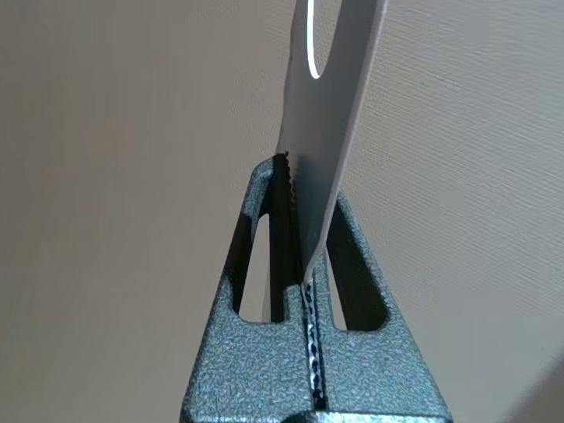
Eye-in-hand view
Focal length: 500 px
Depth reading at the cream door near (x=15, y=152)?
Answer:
approximately 36 cm
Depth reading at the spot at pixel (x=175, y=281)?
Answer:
approximately 32 cm
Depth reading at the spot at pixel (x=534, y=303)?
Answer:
approximately 21 cm
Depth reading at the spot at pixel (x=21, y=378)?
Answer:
approximately 51 cm
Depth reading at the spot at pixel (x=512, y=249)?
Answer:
approximately 21 cm
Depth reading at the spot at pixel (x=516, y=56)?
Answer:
approximately 18 cm
